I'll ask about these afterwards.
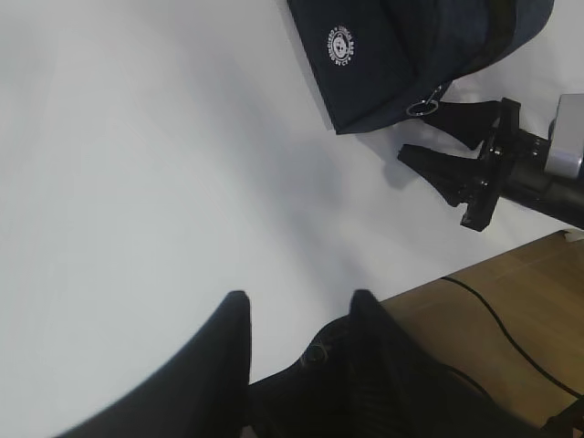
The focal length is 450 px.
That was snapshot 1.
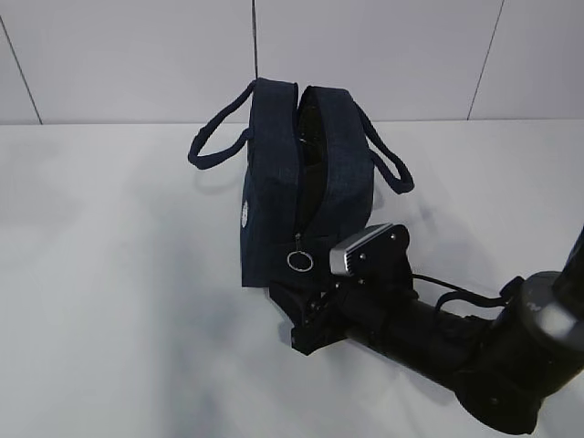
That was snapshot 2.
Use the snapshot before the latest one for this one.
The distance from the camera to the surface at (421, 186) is 49.6 cm.
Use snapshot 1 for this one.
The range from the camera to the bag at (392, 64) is 37.1 cm.
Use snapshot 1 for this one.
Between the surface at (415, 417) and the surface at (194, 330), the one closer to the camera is the surface at (415, 417).
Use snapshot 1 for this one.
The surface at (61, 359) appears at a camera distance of 39.1 cm.
